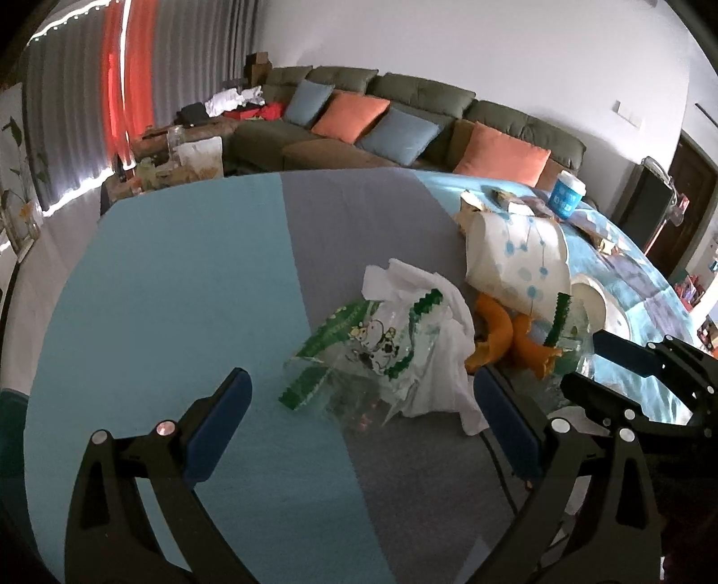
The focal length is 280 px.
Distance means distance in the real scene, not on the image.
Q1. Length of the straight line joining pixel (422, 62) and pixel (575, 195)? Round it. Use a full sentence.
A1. Measured in 3D, the distance from pixel (422, 62) to pixel (575, 195) is 1.88 meters.

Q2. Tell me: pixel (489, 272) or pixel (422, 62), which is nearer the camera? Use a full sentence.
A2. When pixel (489, 272) and pixel (422, 62) are compared by distance to the camera, the closer is pixel (489, 272).

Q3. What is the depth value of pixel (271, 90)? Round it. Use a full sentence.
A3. From where the picture was taken, pixel (271, 90) is about 2.08 meters away.

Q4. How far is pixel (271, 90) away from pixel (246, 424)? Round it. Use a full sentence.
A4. The segment joining pixel (271, 90) and pixel (246, 424) has a length of 2.97 meters.

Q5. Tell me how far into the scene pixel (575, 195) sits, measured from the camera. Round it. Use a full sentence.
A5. The camera depth at pixel (575, 195) is 0.33 meters.

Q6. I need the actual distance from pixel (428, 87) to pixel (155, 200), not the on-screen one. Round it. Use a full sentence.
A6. The actual distance between pixel (428, 87) and pixel (155, 200) is close to 1.76 meters.

